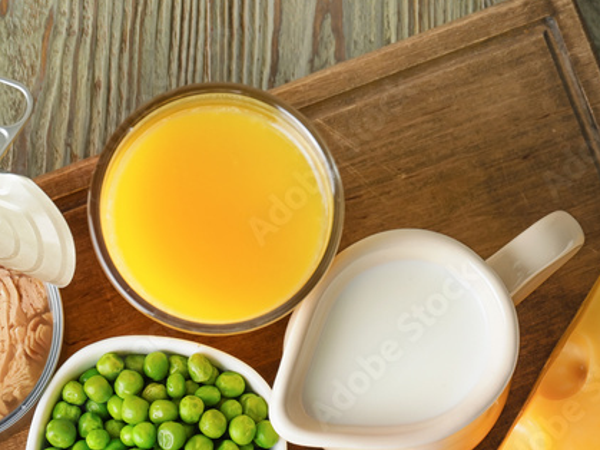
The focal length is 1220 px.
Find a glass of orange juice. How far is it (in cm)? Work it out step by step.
Position in the image: (215, 208)
Edge pixels: (89, 219), (341, 199)
Size in the image = sqrt((341 - 89)^2 + (219 - 199)^2) = 253 px
Actual size ≈ 8.0 cm
Depth = focal length * actual size / size in the image = 1220 * 8.0 / 253 = 38.6 cm
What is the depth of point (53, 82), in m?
0.49
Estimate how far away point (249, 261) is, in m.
0.39
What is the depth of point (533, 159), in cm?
44.0
